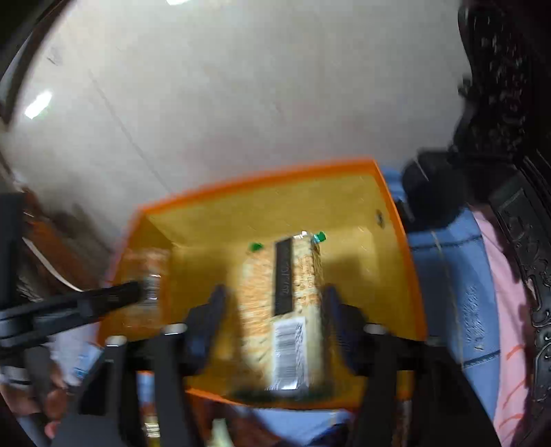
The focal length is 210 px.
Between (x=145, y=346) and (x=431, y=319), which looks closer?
(x=145, y=346)

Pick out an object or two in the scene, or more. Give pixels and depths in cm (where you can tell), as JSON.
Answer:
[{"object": "pink cloth", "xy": [499, 292]}, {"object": "long cracker pack", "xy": [282, 309], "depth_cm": 9.4}]

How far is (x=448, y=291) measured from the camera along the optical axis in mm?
194

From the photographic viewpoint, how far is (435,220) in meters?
0.221

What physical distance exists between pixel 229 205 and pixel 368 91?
0.224 m

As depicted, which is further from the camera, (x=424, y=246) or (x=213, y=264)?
(x=213, y=264)

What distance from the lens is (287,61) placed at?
174mm

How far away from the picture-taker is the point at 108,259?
0.602 m

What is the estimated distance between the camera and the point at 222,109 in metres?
0.225

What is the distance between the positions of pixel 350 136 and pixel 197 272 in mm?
301

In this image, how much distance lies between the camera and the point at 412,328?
0.114 meters

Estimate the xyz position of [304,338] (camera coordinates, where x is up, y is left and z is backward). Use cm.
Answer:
(-4.4, -1.1, -8.0)

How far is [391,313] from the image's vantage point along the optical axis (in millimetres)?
183

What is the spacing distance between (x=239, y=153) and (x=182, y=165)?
0.098 m

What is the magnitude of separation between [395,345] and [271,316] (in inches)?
2.23

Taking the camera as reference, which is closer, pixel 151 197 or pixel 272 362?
pixel 272 362

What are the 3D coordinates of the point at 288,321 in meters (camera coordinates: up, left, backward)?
(-0.039, -0.005, -0.088)

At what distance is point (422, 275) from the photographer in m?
0.219
